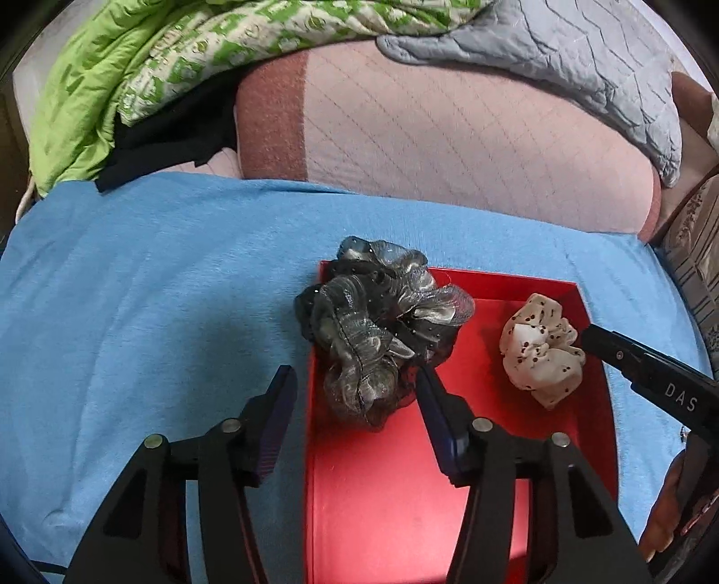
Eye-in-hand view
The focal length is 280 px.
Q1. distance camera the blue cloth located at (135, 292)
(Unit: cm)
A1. 19.4 cm

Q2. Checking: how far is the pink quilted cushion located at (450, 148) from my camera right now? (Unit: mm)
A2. 271 mm

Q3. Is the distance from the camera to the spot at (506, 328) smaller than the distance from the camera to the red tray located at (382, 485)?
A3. nope

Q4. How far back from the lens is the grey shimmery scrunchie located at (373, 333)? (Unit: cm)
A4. 13.1 cm

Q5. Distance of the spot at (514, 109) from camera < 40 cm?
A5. yep

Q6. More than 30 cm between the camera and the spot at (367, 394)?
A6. nope

